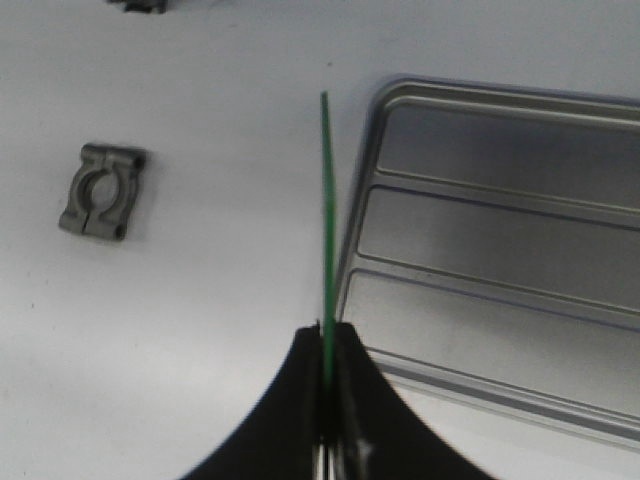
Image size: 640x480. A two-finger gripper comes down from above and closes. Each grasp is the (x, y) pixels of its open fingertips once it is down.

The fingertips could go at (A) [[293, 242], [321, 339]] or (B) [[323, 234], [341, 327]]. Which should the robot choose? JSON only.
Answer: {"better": "B", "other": "slips"}

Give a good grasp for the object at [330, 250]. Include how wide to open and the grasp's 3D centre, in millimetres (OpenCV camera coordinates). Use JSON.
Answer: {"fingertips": [[315, 207], [345, 329]], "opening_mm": 56, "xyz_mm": [6, 17, 219]}

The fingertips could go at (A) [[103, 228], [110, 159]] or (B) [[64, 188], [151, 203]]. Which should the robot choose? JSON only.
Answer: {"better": "B", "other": "too_narrow"}

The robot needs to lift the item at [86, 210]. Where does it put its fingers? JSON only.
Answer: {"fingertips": [[66, 183], [150, 204]]}

